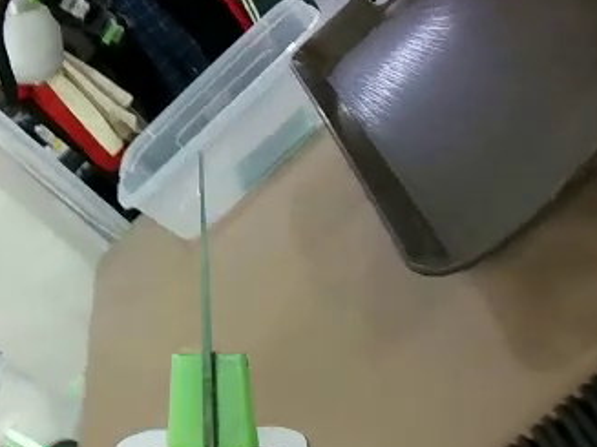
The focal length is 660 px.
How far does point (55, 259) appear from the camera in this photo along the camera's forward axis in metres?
1.94

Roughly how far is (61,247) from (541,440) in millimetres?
1832

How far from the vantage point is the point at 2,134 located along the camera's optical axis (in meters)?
2.04

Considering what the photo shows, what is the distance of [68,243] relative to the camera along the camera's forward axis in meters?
1.94

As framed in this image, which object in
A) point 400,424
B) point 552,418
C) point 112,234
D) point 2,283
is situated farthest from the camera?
point 112,234

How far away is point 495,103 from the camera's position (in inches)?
16.10

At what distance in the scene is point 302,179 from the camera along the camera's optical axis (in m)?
0.72

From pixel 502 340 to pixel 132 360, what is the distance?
0.45 metres

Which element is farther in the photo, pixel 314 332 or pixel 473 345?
pixel 314 332

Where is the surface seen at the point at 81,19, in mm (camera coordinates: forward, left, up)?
(700, 244, 235)

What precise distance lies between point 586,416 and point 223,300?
0.42 m

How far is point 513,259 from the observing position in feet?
1.39

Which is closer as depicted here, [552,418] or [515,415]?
[552,418]

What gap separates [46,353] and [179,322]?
156.3cm

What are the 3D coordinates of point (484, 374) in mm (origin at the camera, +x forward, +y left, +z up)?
(376, -112, -89)

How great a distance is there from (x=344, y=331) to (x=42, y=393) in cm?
65.5

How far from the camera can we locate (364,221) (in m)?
0.58

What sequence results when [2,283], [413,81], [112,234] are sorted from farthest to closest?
1. [112,234]
2. [2,283]
3. [413,81]

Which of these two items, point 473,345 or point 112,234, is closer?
point 473,345

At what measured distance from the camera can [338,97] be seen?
565 mm

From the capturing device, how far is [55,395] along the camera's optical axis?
3.215ft

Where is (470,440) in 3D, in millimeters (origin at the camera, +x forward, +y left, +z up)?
(350, -99, -121)

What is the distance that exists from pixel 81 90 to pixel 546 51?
175.7 cm
